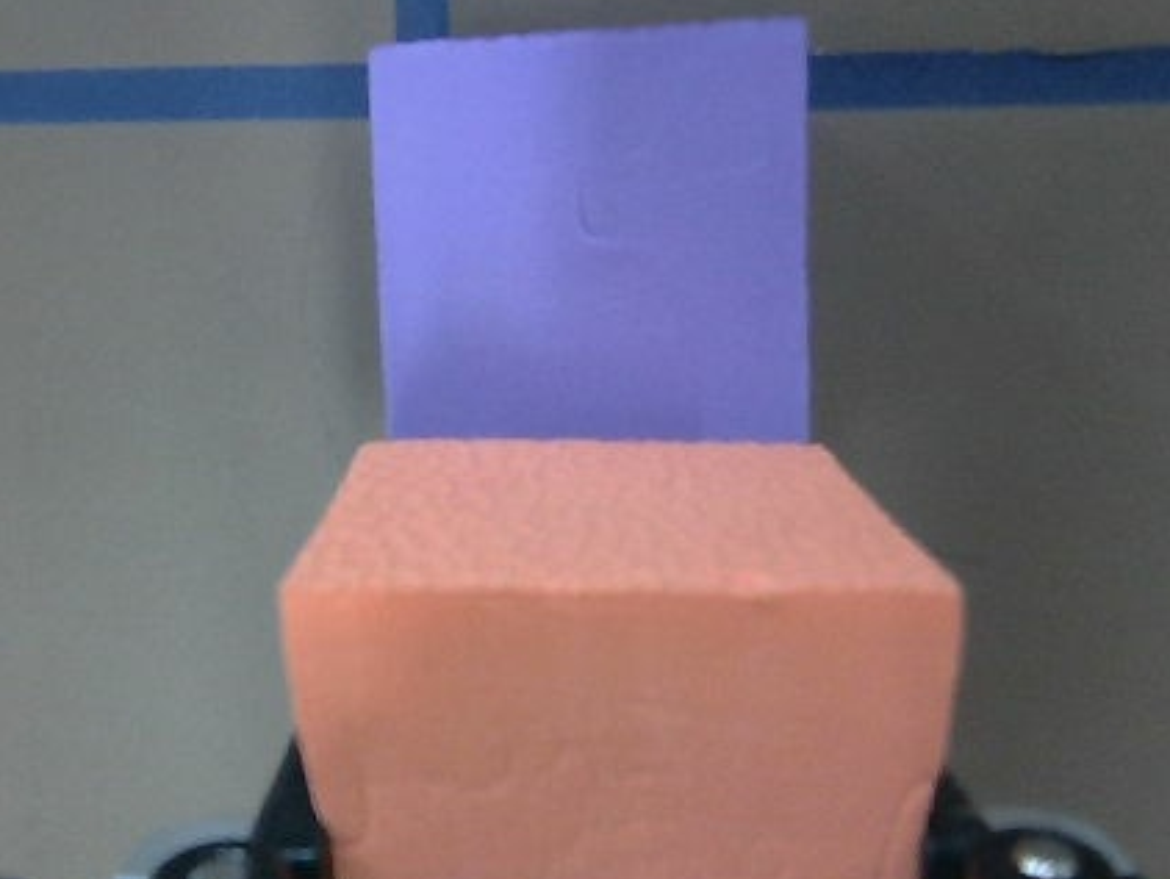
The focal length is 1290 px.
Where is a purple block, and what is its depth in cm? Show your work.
Pixel: (594, 223)
Opposite edges: (376, 233), (809, 229)
Size in pixels = √((809 − 376)² + (233 − 229)²) = 433 px
Physical size ≈ 5.7 cm
Distance from the camera = focal length × physical size ÷ size in pixels = 1290 × 5.7 ÷ 433 = 17.0 cm
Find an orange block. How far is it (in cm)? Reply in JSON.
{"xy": [625, 763], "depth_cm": 11.8}
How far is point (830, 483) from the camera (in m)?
0.143
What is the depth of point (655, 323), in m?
0.169
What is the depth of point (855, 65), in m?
0.230
